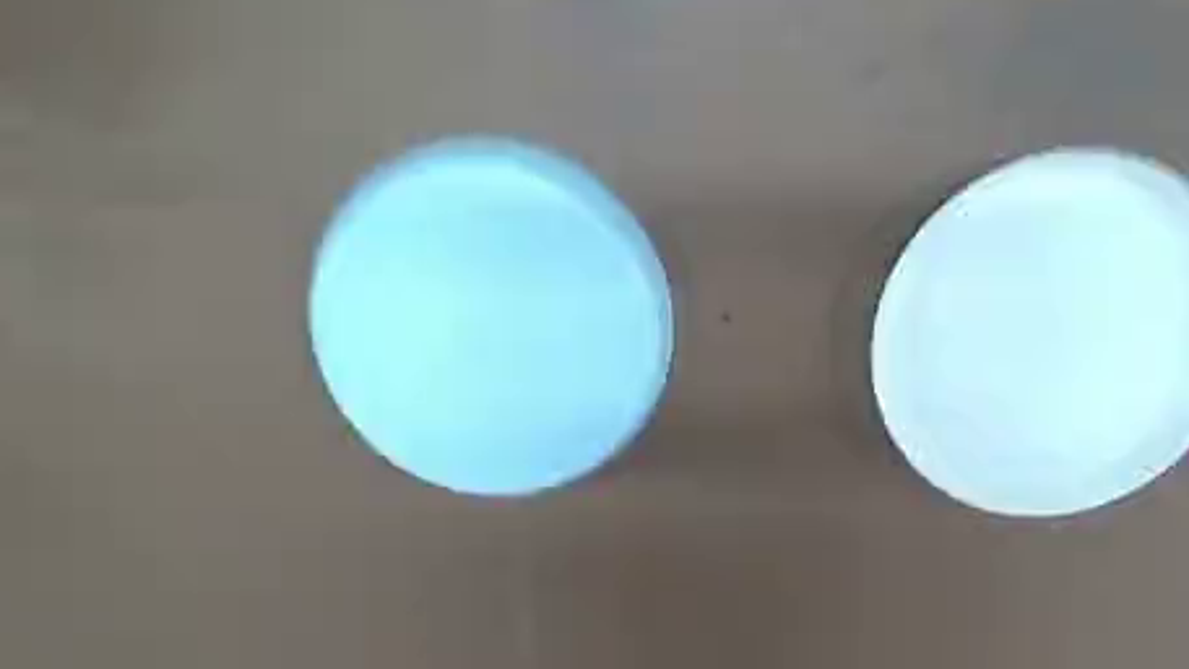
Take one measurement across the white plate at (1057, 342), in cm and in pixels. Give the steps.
True span ≈ 18.0 cm
Opposite edges: (1060, 152), (1060, 514)
Span in the image = 514 - 152 = 362 px
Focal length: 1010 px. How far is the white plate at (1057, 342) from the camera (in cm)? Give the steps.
Distance = focal length × true span / span in the image = 1010 × 18.0 / 362 = 50.2 cm
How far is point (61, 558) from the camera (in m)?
0.560
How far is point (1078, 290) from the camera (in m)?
0.485
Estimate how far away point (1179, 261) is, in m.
0.475
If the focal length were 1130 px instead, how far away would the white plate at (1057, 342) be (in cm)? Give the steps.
Distance = focal length × true span / span in the image = 1130 × 18.0 / 362 = 56.2 cm
